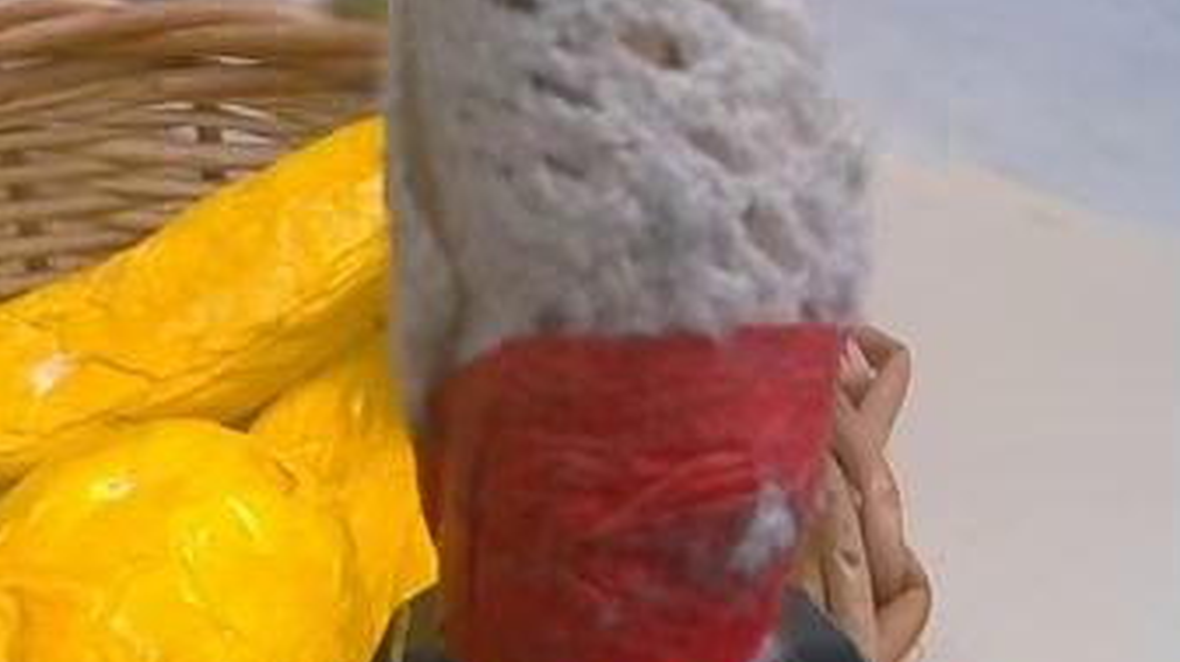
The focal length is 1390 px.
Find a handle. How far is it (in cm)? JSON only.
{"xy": [618, 176], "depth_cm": 5.7}
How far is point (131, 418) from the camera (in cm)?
18.8
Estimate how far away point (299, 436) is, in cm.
20.4
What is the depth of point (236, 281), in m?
0.207
